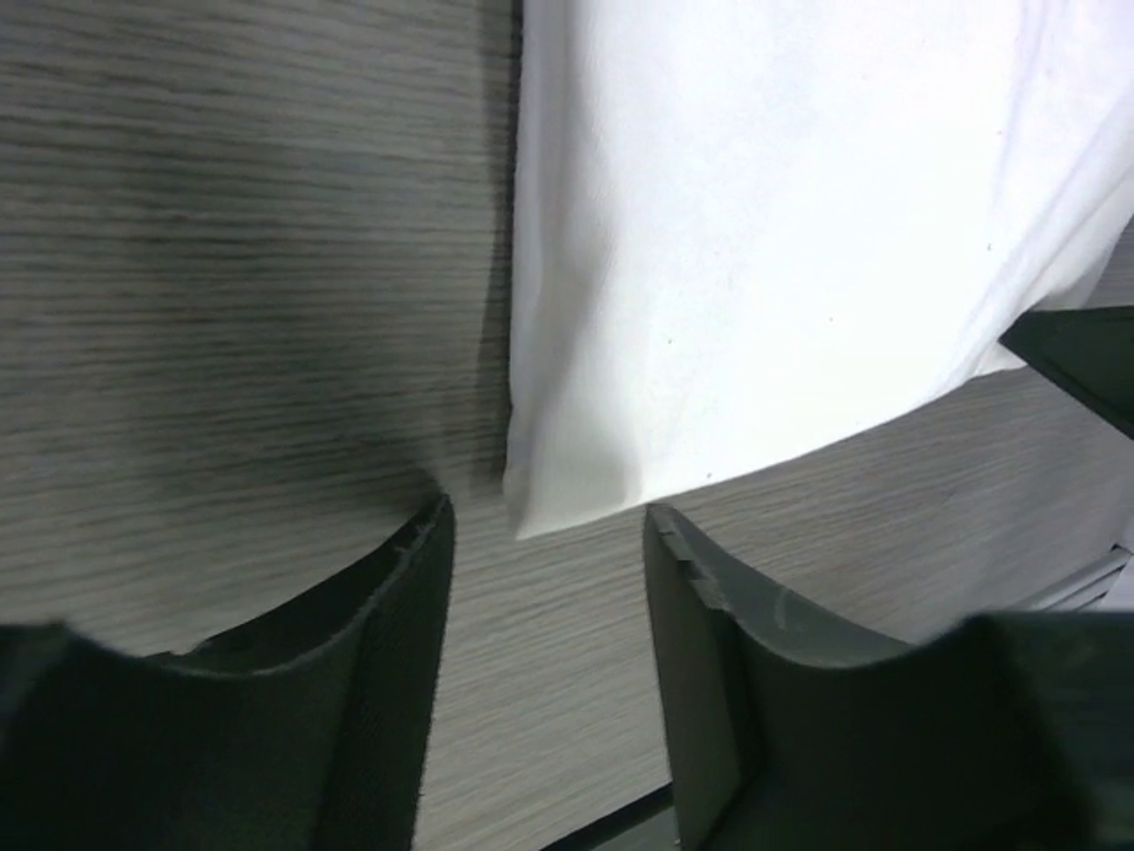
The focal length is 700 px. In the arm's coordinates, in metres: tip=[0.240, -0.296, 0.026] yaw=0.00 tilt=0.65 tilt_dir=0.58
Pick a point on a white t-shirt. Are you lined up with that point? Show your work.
White t-shirt: at (762, 231)
Spot straight below the gripper: (539, 501)
Error right in the image ~ 0.053 m
Error up in the image ~ 0.053 m
Image right, in the arm's axes = (cos(yaw), sin(yaw)) = (cos(0.00), sin(0.00)) = (1.000, 0.000)
Image up, in the arm's axes = (-sin(yaw), cos(yaw)) = (0.000, 1.000)
Move = error right * image right + error up * image up = 0.053 * (1.000, 0.000) + 0.053 * (0.000, 1.000) = (0.053, 0.053) m
Goal = tip + move = (0.240, -0.296) + (0.053, 0.053) = (0.293, -0.243) m
Distance to move = sqrt(0.053**2 + 0.053**2) = 0.075 m
Lined up (within 0.02 m)? 0.075 >= 0.02, so no
